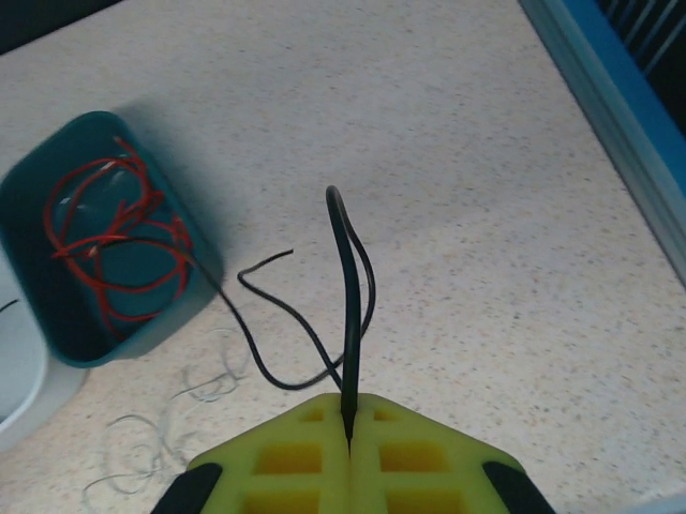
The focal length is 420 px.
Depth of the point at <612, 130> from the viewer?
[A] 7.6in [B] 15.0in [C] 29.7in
[B] 15.0in
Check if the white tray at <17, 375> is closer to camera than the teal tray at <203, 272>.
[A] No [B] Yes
[A] No
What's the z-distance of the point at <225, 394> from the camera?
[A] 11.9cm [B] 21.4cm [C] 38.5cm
[C] 38.5cm
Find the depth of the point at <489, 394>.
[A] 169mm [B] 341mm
[B] 341mm
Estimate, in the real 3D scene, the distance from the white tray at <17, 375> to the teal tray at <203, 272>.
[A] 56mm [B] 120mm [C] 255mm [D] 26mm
[C] 255mm
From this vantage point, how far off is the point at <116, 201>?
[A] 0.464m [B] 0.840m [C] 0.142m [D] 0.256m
[A] 0.464m
